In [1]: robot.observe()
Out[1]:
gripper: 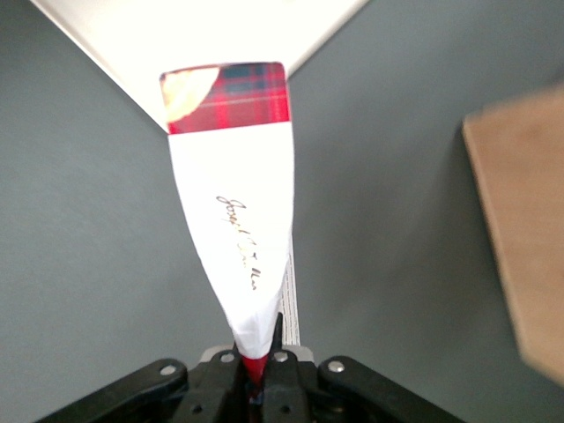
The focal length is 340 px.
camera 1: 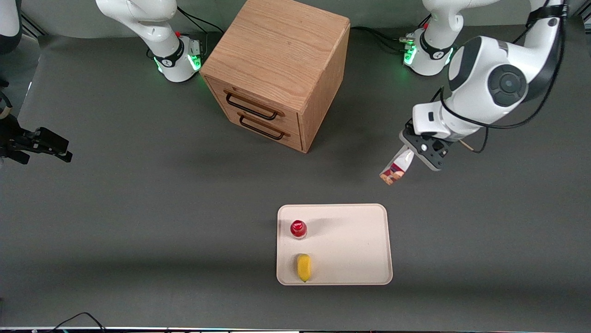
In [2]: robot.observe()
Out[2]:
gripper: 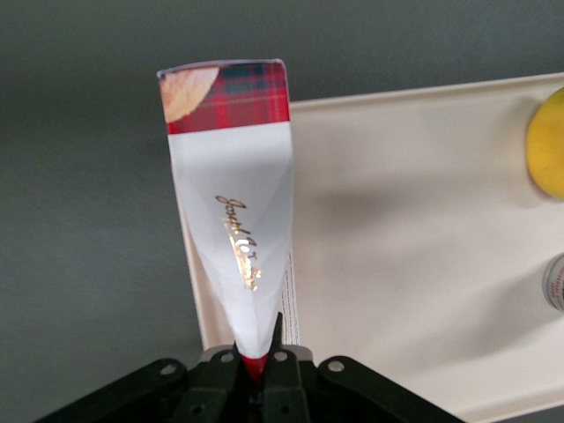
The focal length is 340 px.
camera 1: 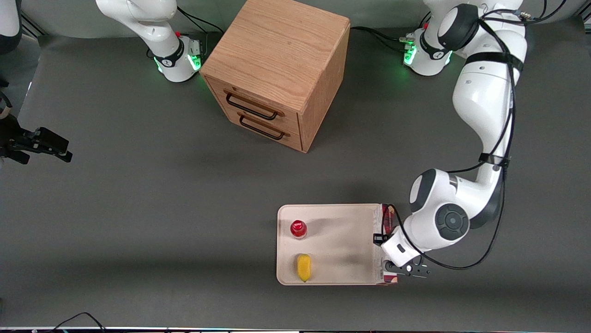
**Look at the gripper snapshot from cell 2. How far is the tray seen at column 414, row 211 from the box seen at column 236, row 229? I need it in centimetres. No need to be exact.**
19 centimetres.

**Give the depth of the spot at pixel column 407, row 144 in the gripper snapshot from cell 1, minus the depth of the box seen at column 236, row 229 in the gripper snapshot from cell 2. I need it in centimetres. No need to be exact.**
32 centimetres.

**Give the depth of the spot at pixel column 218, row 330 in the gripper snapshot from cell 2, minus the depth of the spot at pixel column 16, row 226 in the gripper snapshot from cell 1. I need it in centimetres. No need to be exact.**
-12 centimetres.

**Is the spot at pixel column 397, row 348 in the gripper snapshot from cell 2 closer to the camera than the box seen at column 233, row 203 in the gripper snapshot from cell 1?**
Nope.

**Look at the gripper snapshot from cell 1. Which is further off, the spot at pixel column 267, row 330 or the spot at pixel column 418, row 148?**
The spot at pixel column 418, row 148.

